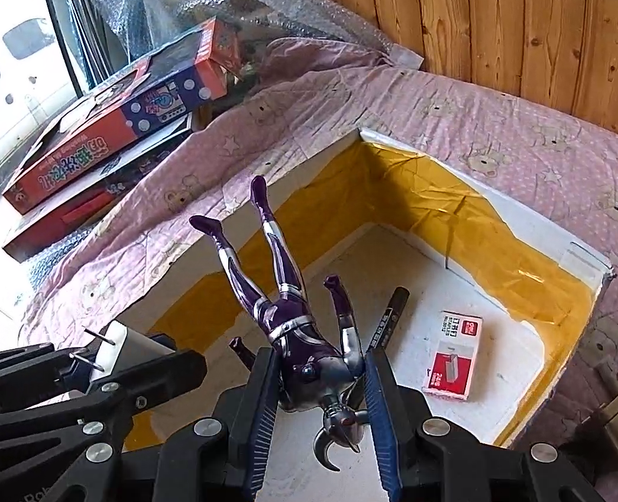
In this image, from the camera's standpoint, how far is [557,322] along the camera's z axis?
8.85 inches

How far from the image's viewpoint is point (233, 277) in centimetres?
15.2

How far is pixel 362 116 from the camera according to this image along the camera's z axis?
510 millimetres

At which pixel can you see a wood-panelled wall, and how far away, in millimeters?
(587,35), 321 millimeters

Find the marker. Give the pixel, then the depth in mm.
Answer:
(389, 316), 294 mm

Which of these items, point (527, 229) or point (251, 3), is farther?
point (251, 3)

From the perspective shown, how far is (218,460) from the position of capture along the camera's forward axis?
70mm

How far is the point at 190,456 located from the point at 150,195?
0.451 meters

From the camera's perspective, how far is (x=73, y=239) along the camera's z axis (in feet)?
1.596

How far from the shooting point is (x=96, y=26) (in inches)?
25.30

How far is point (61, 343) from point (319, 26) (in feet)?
2.171

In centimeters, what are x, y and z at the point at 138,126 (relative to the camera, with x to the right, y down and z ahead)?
(-26.2, -19.2, 49.3)

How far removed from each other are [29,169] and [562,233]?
2.426 ft

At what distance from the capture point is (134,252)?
1.472ft

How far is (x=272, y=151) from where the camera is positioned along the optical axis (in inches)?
19.92

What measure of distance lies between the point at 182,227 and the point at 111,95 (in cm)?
38.1

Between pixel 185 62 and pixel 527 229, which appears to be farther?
pixel 185 62

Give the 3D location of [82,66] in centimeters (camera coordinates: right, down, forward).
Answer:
(-58.6, -48.0, 71.7)
